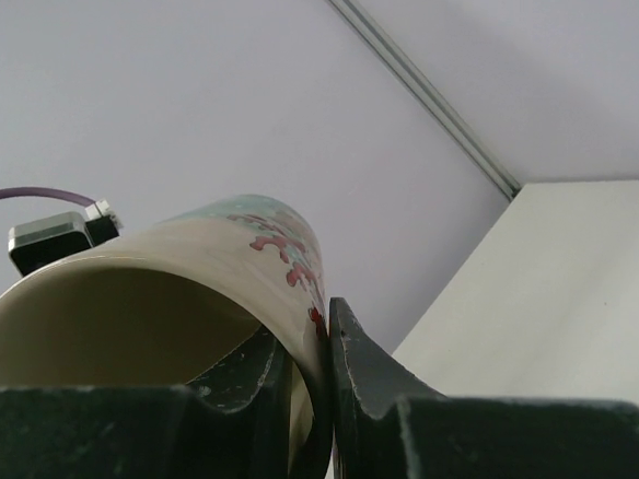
Is the camera closer to pixel (324, 42) than to pixel (327, 357)? Write 1 for yes and 0 for no.
Answer:
0
How much is the distance from pixel (289, 254) to pixel (373, 284) in m? Roughly is fine. Use a full sentence.
Answer:
The estimated distance from pixel (373, 284) to pixel (289, 254) is 0.75m.
Give me the range from the camera to pixel (272, 23). Measure in m. Roughly is fine. Use a full sentence.
Answer:
The camera sees pixel (272, 23) at a depth of 0.75m.
Pixel (289, 254) or pixel (382, 139), which one's closer? Use a full sentence.
Answer:
Of pixel (382, 139) and pixel (289, 254), the shallower in depth is pixel (289, 254).
Give me the depth of pixel (373, 284). Measure in m. Roughly is fine. Use a full sentence.
Answer:
The camera depth at pixel (373, 284) is 0.87m.
